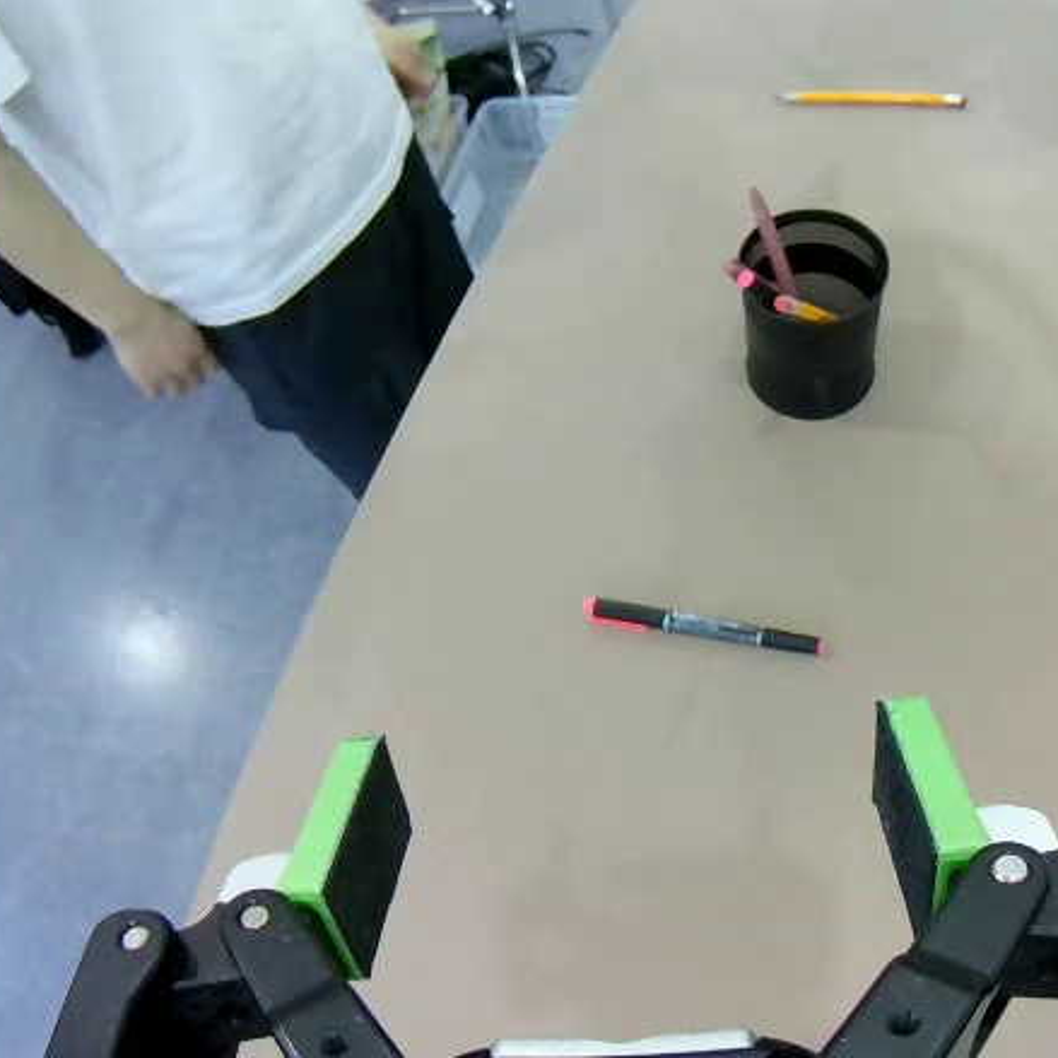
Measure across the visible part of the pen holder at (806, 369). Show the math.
Actual size ≈ 12.4 cm
Opposite edges: (796, 415), (824, 210)
Apparent size = √((824 - 796)² + (415 - 210)²) = 207 px
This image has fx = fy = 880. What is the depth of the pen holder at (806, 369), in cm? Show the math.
Depth = focal length × actual size / apparent size = 880 × 12.4 / 207 = 52.7 cm
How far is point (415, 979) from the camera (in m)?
0.422
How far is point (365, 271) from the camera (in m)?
0.765
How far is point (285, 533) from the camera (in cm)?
170.3
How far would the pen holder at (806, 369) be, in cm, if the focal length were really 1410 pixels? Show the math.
Depth = focal length × actual size / apparent size = 1410 × 12.4 / 207 = 84.5 cm
